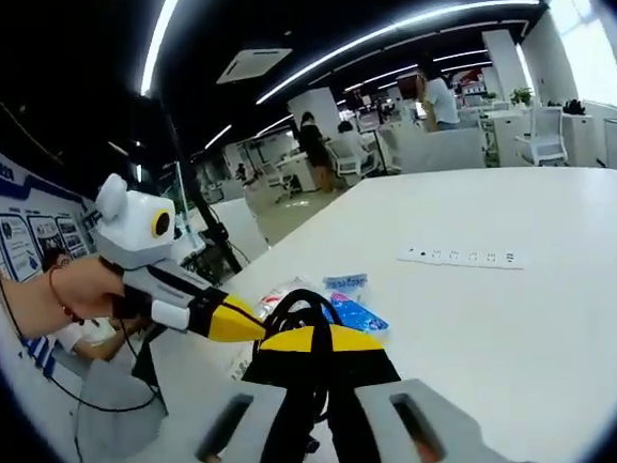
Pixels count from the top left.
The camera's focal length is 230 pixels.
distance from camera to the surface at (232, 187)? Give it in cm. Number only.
296.8

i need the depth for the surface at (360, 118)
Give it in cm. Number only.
341.9

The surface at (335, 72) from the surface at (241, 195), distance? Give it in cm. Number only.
448.3

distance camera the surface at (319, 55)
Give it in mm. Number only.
3311

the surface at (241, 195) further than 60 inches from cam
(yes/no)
Yes.

